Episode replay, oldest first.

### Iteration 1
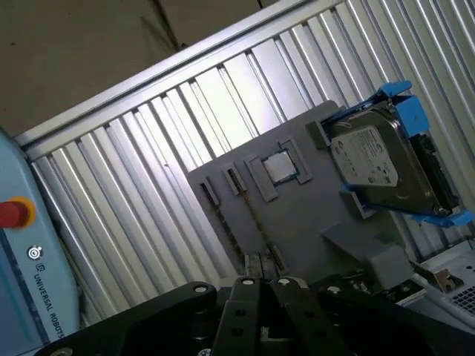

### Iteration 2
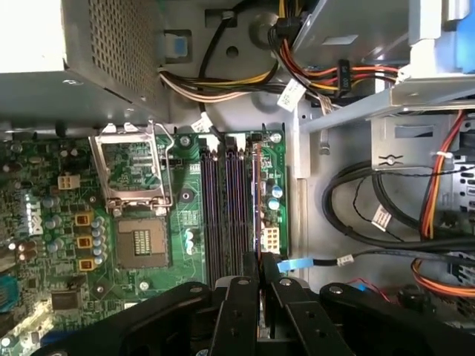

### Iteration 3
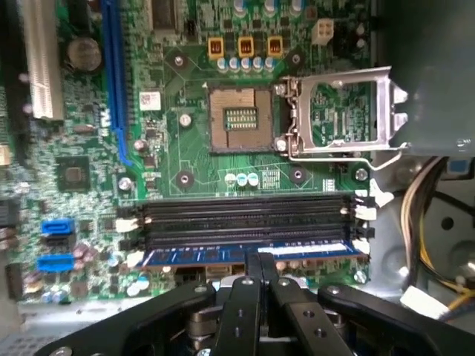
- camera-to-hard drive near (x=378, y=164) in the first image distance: 26 centimeters
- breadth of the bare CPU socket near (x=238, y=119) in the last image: 4 centimeters
